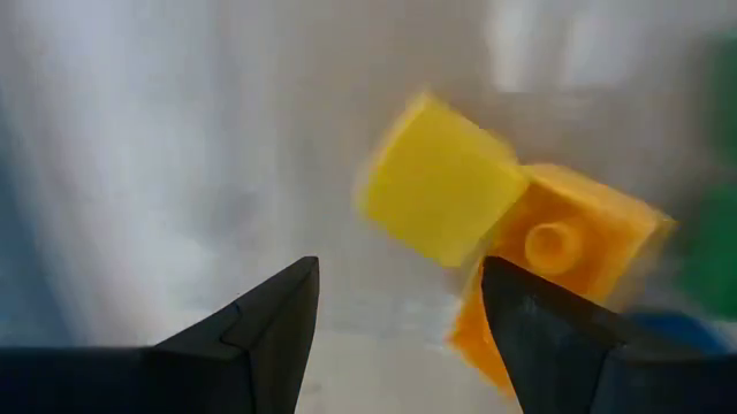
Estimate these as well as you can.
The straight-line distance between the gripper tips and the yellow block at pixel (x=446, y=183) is 31 mm.
